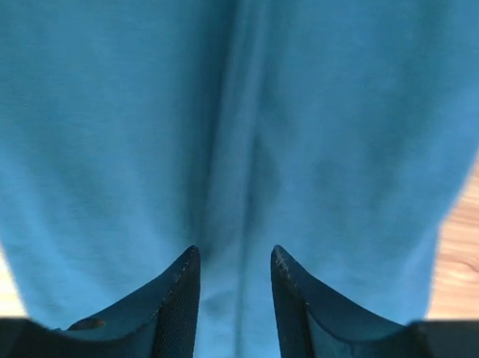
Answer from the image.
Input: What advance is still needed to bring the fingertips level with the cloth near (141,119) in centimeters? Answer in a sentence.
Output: Along where the gripper points, the separation between its tips and the cloth is 3.2 cm.
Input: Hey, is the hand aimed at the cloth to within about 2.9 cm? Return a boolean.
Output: false
